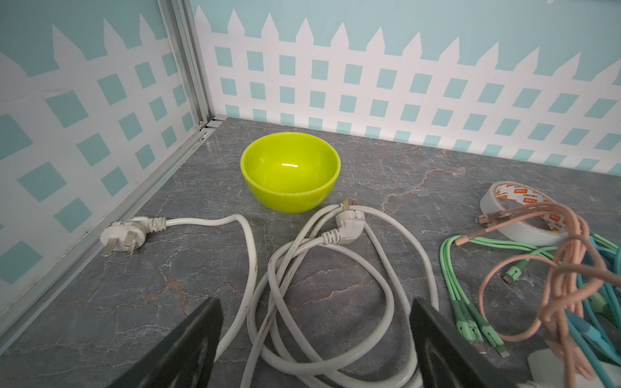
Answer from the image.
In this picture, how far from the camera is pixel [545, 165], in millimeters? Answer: approx. 391 mm
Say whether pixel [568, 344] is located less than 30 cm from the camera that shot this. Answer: yes
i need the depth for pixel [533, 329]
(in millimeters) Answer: approx. 170 mm
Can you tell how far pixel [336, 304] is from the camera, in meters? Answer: approx. 0.194 m
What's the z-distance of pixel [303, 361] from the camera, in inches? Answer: approx. 6.4 in
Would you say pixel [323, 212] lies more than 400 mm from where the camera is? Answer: no
